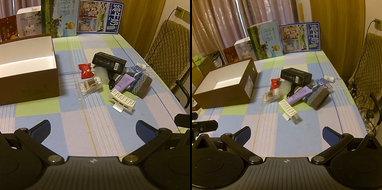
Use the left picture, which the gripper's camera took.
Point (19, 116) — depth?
Maybe 13.6 in.

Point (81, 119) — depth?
Maybe 14.8 in.

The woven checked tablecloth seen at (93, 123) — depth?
Maybe 14.6 in.

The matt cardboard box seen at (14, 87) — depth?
Maybe 12.7 in.

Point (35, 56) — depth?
Maybe 20.7 in.

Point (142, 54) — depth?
Maybe 47.9 in.

